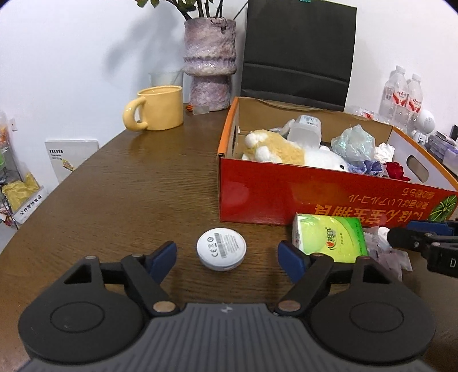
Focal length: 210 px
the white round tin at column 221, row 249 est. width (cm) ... 4.0
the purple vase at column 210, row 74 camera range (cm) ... 44.1
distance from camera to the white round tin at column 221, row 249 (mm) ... 169
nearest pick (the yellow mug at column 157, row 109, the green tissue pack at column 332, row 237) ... green tissue pack
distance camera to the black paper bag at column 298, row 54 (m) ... 0.389
